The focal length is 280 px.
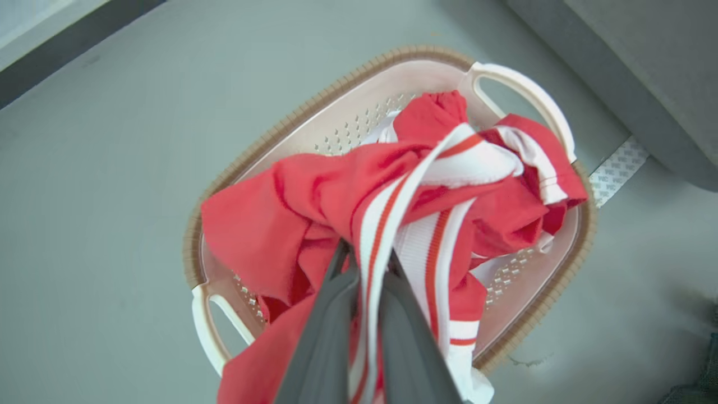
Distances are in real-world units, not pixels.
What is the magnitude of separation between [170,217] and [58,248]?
166 millimetres

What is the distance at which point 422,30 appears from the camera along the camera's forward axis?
396 millimetres

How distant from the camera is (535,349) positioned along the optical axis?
330mm

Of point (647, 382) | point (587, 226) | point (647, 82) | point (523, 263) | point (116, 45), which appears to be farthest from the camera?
point (116, 45)

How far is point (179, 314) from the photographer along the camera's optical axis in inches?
13.12

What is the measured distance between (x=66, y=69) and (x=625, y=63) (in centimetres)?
76.1

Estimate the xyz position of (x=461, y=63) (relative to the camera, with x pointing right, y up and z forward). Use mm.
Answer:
(88, 130, 230)

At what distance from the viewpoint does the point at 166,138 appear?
14.69 inches

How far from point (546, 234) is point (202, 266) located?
27.6cm

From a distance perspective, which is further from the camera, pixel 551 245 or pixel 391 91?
pixel 391 91

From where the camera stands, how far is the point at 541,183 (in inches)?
7.30

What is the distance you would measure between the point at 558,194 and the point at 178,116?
1.497 feet

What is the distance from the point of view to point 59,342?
330mm

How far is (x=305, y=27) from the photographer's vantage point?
1.306 ft

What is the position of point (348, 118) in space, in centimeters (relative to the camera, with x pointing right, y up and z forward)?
(-1.1, 9.6, 27.0)

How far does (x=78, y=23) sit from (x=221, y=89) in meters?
0.23

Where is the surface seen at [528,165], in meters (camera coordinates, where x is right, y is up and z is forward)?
(0.121, 0.035, 0.193)

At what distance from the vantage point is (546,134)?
196 mm

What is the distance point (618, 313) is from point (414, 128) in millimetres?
362

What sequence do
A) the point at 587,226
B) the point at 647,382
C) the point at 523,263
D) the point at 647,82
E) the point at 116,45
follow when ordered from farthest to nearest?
the point at 116,45
the point at 647,382
the point at 647,82
the point at 523,263
the point at 587,226

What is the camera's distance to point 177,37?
0.40m

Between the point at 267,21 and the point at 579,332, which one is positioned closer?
the point at 579,332

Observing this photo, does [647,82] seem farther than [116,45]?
No
